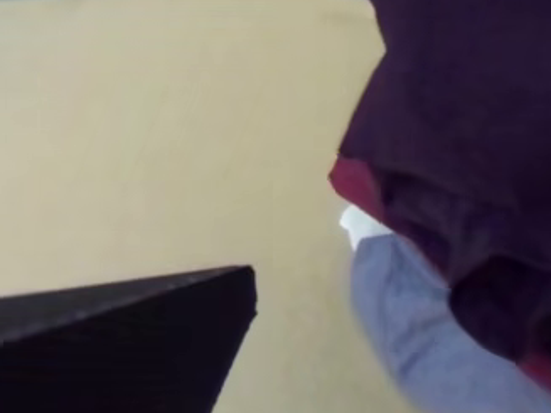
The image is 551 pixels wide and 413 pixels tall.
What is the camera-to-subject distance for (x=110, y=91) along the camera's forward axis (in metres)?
0.473

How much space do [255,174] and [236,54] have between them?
0.137 meters

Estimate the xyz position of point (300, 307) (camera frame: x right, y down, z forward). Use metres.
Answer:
(0.013, 0.058, 0.330)

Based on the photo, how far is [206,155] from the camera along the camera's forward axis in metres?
0.414

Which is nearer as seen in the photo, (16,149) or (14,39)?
(16,149)

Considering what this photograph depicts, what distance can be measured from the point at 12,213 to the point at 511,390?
35.6 centimetres

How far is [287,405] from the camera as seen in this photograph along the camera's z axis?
0.297 m

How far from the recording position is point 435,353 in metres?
0.267

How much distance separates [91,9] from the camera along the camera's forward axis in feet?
1.853

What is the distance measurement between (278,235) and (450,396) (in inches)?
5.95

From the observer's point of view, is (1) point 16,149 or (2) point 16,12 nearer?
(1) point 16,149

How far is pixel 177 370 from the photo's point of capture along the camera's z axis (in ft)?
0.285

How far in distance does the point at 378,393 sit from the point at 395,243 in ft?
0.265

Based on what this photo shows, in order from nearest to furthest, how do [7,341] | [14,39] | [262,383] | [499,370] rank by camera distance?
1. [7,341]
2. [499,370]
3. [262,383]
4. [14,39]

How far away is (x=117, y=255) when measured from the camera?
0.372 metres

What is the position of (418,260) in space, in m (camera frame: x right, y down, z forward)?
(0.070, 0.027, 0.282)

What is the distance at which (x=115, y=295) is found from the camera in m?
0.078

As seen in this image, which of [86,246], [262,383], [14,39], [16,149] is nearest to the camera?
[262,383]

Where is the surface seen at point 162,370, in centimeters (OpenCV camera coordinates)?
(-1.8, 2.4, 8.3)

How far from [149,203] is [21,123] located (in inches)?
6.62

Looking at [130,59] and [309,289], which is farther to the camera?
[130,59]

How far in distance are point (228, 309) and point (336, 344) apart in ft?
0.728

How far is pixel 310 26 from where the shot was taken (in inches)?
19.35
